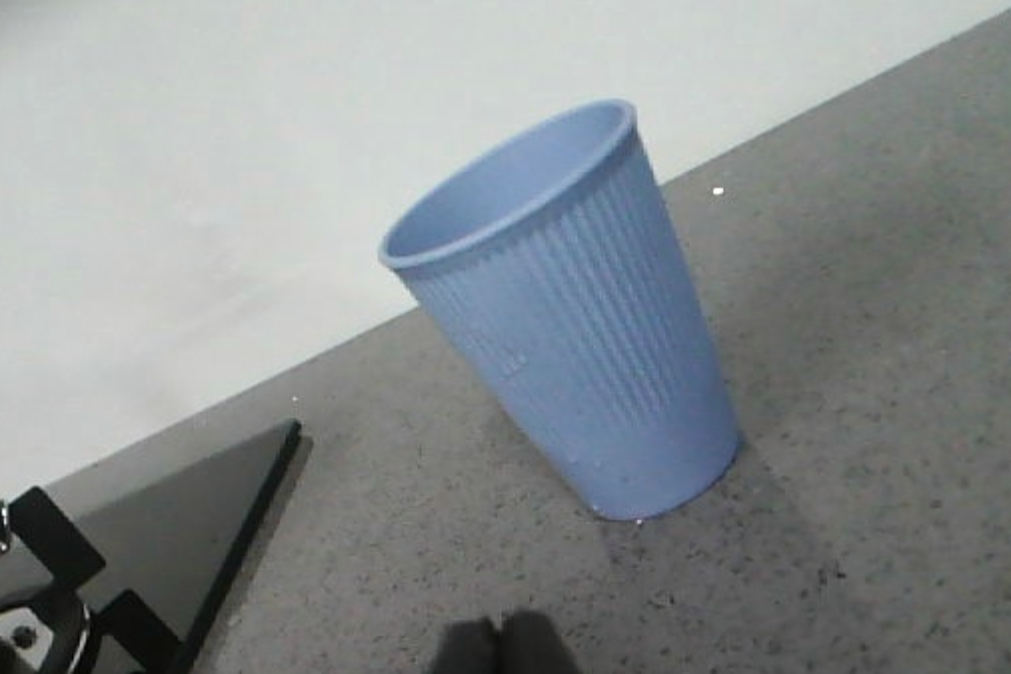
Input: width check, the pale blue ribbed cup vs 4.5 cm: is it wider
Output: Yes
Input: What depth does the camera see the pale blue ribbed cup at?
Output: 24.5 cm, roughly.
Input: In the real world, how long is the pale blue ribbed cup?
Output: close to 12.1 cm
